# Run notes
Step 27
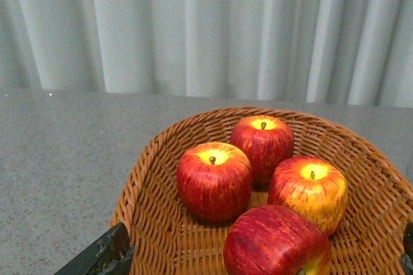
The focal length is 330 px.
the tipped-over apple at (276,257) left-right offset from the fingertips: Right 19 mm.
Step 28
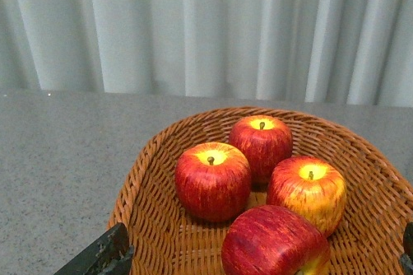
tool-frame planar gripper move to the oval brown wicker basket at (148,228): Left 74 mm; down 108 mm.
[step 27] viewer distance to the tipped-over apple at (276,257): 197 mm.
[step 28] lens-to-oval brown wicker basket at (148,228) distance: 260 mm.
